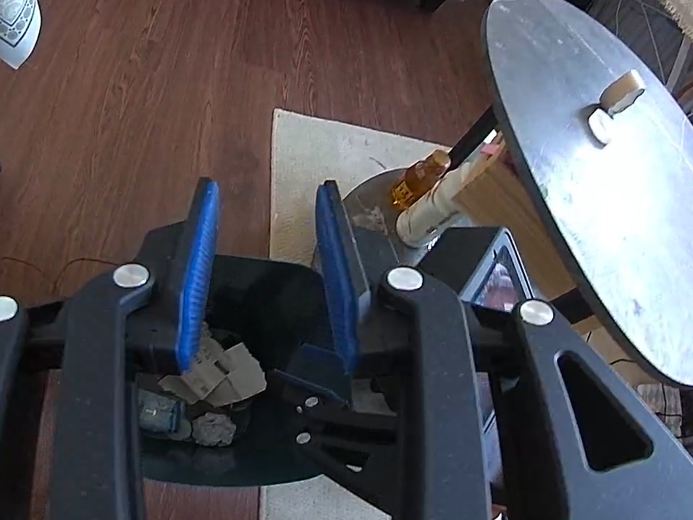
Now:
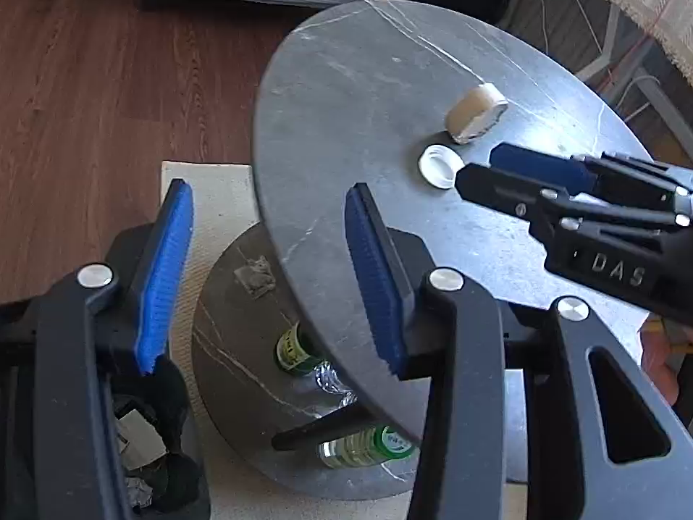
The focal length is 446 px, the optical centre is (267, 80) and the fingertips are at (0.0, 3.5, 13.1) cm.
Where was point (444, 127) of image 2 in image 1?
[598, 99]
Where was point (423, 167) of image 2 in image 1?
[593, 126]
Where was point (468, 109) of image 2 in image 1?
[622, 87]
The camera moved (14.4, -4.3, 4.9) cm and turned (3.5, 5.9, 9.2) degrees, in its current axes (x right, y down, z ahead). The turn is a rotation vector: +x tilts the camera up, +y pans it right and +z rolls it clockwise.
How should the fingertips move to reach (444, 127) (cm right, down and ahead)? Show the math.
Match in image 1: (598, 99)
Lens distortion: too large to triangulate
Depth ~ 32.3 cm
Right of the camera ~ 13.6 cm
Down from the camera ~ 3.6 cm
Offset = (right, down, depth) - fingertips = (13.6, 3.6, 32.3) - (0.0, 3.5, 13.1) = (13.6, 0.1, 19.2) cm
Is that point where the fingertips would close? no
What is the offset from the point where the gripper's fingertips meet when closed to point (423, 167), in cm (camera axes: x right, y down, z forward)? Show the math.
Match in image 1: (593, 126)
Lens distortion: too large to triangulate
Depth ~ 27.8 cm
Right of the camera ~ 10.4 cm
Down from the camera ~ 5.8 cm
Offset = (right, down, depth) - fingertips = (10.4, 5.8, 27.8) - (0.0, 3.5, 13.1) = (10.4, 2.3, 14.7) cm
Is that point where the fingertips would close? no
